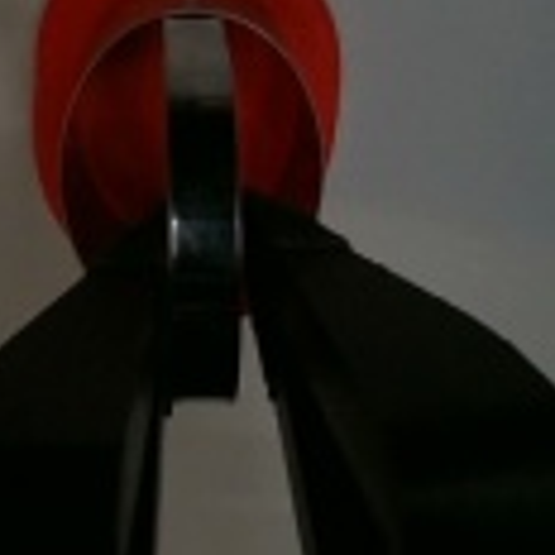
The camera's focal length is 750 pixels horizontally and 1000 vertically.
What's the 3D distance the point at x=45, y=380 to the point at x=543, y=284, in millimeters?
188 mm

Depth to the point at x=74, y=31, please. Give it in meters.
0.185 m

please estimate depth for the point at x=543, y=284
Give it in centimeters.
23.9 cm

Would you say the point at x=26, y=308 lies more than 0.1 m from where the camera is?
yes

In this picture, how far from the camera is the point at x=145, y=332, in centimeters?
9.5 cm

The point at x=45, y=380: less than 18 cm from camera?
yes

